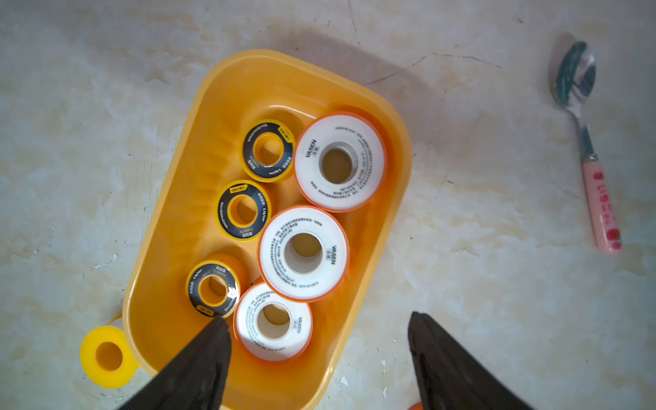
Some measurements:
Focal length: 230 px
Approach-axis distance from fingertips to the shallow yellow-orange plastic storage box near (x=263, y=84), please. 154mm
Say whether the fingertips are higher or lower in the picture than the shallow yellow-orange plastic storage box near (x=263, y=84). lower
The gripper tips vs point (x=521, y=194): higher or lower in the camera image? lower
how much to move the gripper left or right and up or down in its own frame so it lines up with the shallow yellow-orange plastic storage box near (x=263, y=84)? left: 51mm / up: 81mm
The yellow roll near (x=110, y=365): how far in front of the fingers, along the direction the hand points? 67mm
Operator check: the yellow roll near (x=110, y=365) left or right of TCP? left
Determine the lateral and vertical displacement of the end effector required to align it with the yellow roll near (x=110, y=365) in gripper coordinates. left: 205mm / down: 147mm
